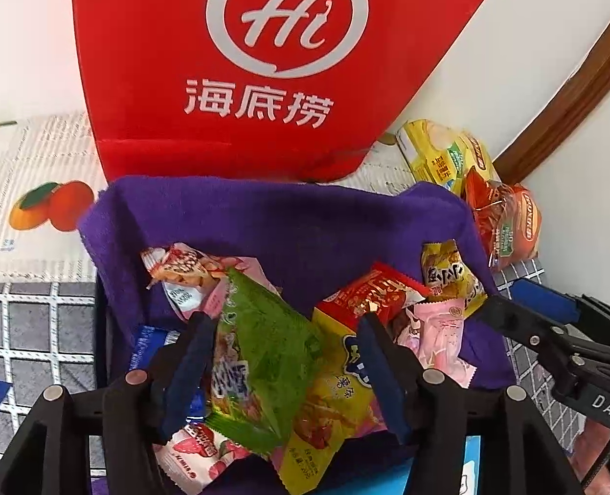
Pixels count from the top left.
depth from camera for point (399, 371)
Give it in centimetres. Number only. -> 8.1
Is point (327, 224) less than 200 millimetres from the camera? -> No
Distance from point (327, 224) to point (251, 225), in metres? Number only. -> 0.063
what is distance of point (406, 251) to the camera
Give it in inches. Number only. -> 10.7
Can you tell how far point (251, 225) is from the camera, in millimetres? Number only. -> 216
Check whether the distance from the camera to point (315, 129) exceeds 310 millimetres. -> No
